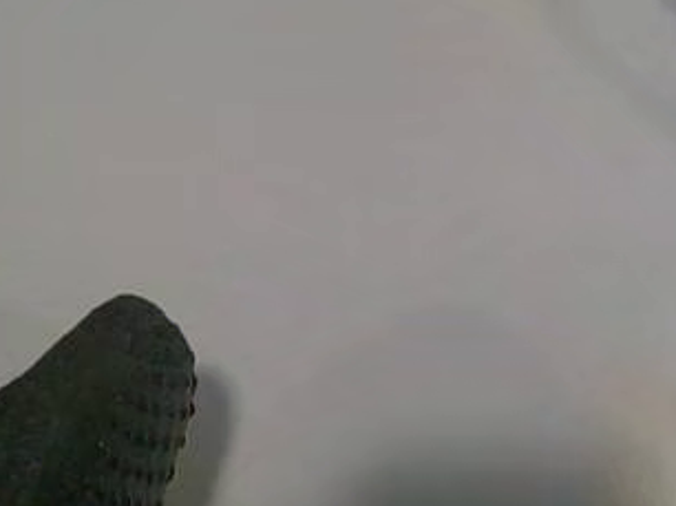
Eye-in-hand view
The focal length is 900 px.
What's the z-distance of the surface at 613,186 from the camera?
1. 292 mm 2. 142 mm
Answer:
2
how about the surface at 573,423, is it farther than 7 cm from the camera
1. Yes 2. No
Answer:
1
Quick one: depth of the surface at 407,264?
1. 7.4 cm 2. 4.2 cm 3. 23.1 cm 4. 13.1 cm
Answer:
4
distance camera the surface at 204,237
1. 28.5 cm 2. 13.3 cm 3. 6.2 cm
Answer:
2
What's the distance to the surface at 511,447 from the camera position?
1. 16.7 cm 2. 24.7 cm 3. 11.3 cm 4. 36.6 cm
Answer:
3
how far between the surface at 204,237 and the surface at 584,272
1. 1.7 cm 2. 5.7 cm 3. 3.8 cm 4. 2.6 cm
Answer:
2
